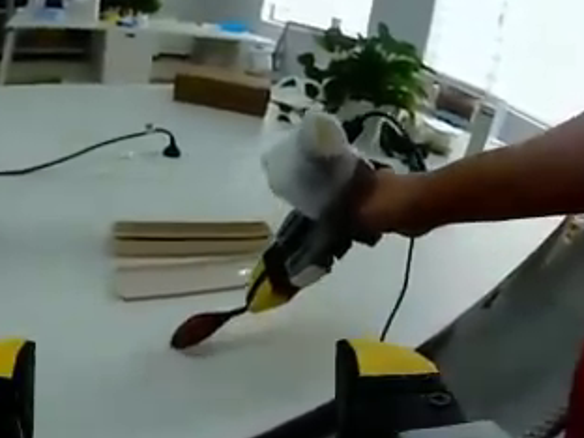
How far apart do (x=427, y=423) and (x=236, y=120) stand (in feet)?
3.62

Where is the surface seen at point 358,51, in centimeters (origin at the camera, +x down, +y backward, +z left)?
(-51.5, -116.7, -22.9)

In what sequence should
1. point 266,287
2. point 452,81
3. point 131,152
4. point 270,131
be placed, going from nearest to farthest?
1. point 266,287
2. point 131,152
3. point 270,131
4. point 452,81

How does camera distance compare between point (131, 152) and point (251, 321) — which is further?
point (131, 152)

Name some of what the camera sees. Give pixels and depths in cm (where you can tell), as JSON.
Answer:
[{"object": "spoon", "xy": [204, 326], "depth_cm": 39.9}, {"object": "case", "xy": [189, 240], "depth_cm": 55.4}, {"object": "potted plant", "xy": [373, 75], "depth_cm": 115.2}, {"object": "black cable", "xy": [47, 165]}]

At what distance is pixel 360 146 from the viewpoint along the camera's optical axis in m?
1.17

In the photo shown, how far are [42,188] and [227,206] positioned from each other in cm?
32.5

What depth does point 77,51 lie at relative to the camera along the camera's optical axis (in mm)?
4149

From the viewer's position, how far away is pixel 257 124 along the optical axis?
1127mm

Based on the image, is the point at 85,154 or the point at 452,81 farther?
the point at 452,81

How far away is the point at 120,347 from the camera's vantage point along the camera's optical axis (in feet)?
1.23

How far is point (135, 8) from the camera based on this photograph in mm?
3052

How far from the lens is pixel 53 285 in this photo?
41.1cm

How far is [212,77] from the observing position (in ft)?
3.73

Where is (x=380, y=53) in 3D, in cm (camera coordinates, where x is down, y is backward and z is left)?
(-49.3, -113.2, -29.4)

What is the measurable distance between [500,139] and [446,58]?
2.430 ft

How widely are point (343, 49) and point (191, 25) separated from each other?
3246mm

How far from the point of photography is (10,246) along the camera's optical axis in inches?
17.15
